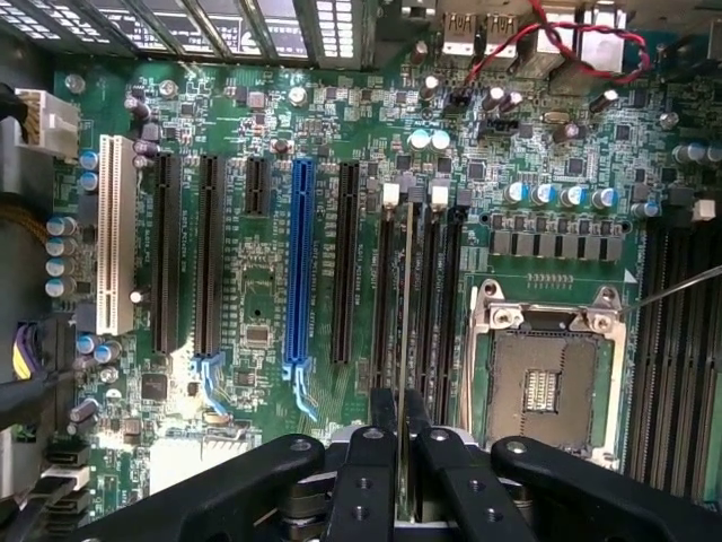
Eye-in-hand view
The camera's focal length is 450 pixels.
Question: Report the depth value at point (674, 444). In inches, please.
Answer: 8.3 inches

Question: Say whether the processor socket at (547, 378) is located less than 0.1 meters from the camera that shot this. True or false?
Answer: false

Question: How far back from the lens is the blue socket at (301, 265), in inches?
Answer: 7.6 inches

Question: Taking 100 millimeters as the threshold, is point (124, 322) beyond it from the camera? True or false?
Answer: true

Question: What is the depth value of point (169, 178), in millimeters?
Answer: 188 millimeters

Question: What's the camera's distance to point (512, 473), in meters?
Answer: 0.098 meters

